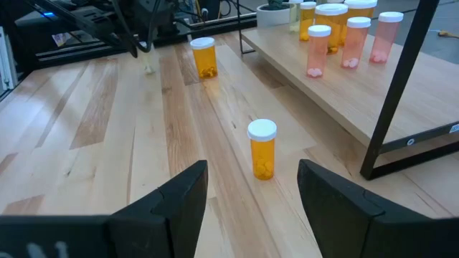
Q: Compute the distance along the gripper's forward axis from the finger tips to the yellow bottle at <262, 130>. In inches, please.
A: 4.1 in
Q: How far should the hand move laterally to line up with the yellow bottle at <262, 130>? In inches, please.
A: Right by 0.6 in
